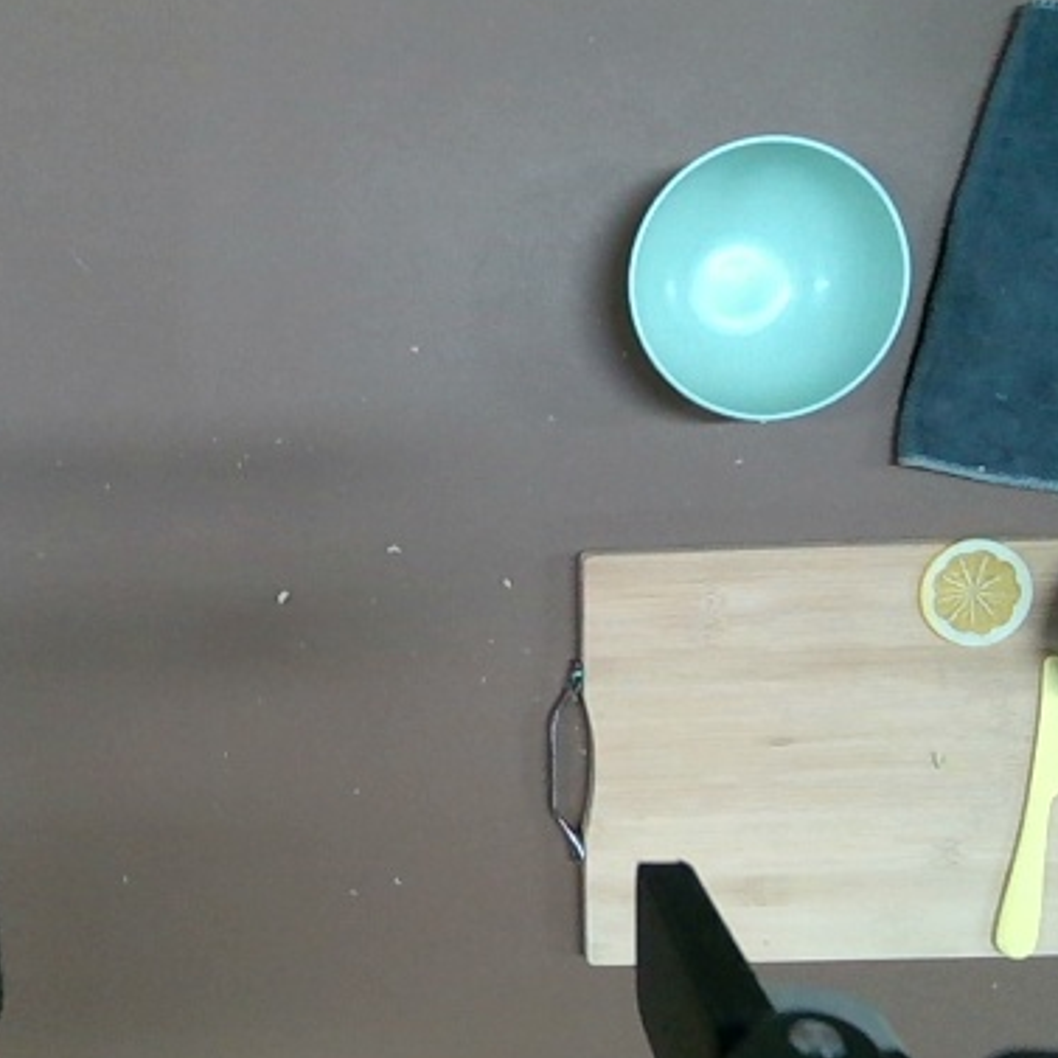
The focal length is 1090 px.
d(the lemon slice at (980, 582), the cutting board at (792, 742)) (cm): 13
breadth of the lemon slice (cm): 6
